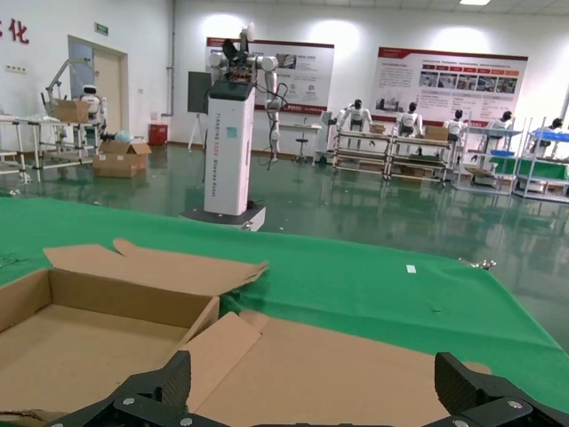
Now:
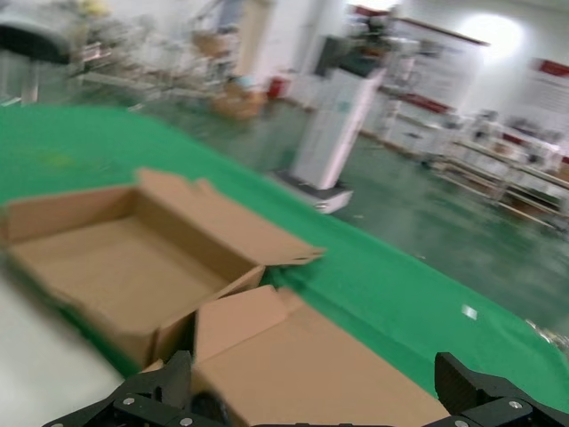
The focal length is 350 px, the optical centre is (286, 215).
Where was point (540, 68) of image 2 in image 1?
[379, 55]
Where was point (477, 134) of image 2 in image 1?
[352, 123]
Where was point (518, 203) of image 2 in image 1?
[406, 170]
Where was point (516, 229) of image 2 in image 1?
[414, 192]
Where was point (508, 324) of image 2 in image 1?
[442, 265]
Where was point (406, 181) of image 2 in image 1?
[309, 183]
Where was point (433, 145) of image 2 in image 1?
[319, 143]
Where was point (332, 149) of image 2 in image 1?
[233, 174]
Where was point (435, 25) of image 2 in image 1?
[283, 40]
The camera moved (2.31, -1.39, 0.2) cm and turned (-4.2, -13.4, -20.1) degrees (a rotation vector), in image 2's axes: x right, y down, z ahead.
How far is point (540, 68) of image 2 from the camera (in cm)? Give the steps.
In image 1: (379, 55)
Lens distortion: small
Corrected for the turn = (379, 55) rotated by (4.2, 13.4, 20.1) degrees = (543, 66)
Shift in x = 543 - 540 = 3 px, too small to triangulate
Estimated depth ~ 532.6 cm
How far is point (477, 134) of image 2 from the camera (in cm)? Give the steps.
In image 1: (352, 123)
Lens distortion: small
Corrected for the turn = (352, 123) rotated by (4.2, 13.4, 20.1) degrees = (480, 133)
Shift in x = 480 - 477 = 3 px, too small to triangulate
Estimated depth ~ 565.8 cm
